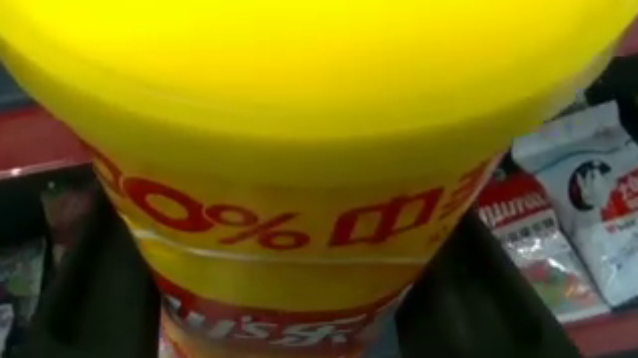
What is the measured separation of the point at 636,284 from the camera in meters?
0.740

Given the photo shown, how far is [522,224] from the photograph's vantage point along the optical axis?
753 millimetres

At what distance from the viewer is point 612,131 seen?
32.72 inches

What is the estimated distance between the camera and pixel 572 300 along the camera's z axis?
2.371 ft

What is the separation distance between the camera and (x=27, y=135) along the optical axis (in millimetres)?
359

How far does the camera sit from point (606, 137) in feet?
2.706
